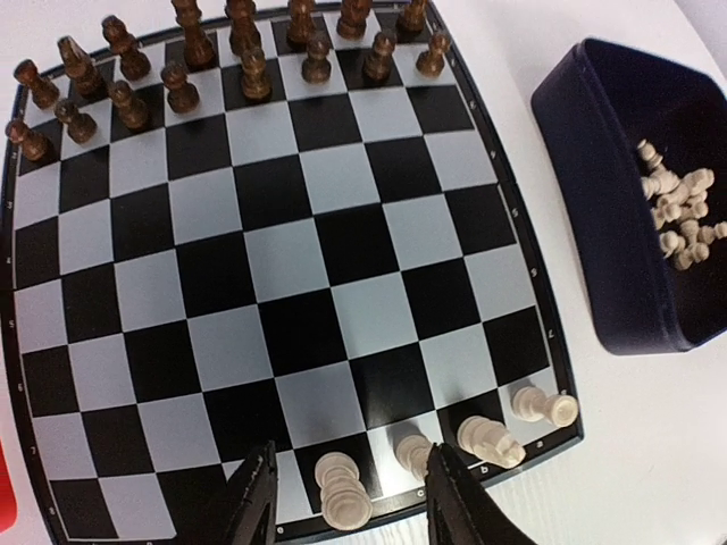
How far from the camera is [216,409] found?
0.481 feet

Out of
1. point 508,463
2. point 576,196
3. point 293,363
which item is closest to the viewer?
point 508,463

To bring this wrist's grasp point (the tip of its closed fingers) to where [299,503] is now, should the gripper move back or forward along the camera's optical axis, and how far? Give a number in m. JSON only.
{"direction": "forward", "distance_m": 0.049}

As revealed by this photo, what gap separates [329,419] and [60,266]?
145 mm

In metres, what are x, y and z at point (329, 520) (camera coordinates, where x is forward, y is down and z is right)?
(0.103, 0.080, -0.007)

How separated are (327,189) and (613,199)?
14.7 centimetres

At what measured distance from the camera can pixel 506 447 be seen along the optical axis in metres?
0.122

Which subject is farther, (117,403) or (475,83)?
(475,83)

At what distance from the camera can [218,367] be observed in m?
0.150

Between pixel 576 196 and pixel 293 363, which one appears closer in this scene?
pixel 293 363

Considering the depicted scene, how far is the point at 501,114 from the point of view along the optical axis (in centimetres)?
21.5

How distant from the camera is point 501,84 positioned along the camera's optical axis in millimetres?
221

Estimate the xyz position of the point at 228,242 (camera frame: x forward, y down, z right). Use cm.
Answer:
(16.2, -1.0, -5.4)

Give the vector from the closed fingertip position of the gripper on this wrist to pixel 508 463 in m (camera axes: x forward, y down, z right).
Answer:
(0.028, 0.020, 0.057)

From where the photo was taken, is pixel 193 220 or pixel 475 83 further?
pixel 475 83

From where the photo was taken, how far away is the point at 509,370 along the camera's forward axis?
16.6 cm

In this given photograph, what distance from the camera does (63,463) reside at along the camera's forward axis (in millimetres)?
130

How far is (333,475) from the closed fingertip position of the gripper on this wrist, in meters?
0.049

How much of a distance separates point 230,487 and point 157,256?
0.386 ft

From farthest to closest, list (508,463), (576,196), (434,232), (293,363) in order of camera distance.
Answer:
1. (576,196)
2. (434,232)
3. (293,363)
4. (508,463)

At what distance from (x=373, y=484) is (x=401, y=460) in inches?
0.66

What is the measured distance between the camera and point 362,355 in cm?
15.9

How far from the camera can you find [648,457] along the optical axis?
0.180 metres

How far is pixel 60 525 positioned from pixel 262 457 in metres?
0.151

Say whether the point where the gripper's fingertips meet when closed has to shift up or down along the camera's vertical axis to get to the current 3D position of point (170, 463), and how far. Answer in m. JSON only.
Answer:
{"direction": "down", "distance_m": 0.032}

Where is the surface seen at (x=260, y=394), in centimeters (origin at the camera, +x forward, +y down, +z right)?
(15.0, 5.3, -3.8)

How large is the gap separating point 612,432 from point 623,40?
34.1 cm
